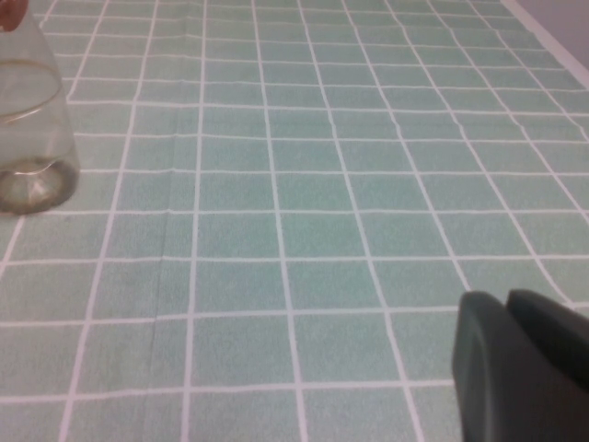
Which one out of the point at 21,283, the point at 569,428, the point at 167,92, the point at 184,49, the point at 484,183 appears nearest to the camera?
the point at 569,428

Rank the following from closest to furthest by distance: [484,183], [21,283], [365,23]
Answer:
[21,283] → [484,183] → [365,23]

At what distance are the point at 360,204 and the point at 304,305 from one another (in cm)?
9.1

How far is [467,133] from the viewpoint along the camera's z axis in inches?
16.65

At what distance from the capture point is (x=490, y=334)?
0.313 feet

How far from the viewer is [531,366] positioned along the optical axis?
3.34 inches

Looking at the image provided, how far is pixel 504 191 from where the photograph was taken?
374 mm

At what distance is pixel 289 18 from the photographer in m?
0.548

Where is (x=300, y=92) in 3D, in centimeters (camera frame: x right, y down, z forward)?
(0.6, -11.3, 44.8)

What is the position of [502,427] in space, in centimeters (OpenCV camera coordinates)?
(2.5, 2.3, 6.7)

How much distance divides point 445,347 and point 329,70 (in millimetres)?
284

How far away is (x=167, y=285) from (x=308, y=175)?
128 mm

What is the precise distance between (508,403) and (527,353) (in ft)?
0.060

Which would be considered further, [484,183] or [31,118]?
[484,183]

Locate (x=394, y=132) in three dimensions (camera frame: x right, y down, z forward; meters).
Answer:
(0.076, -0.075, 0.418)

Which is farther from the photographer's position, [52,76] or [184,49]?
[184,49]

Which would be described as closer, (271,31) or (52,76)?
(52,76)

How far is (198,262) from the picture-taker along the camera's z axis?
1.006ft

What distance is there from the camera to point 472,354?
94 millimetres

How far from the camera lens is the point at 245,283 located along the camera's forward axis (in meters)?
0.298

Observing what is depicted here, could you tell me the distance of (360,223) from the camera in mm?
341

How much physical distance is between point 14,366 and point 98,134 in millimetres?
185

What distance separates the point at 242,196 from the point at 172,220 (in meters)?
0.047
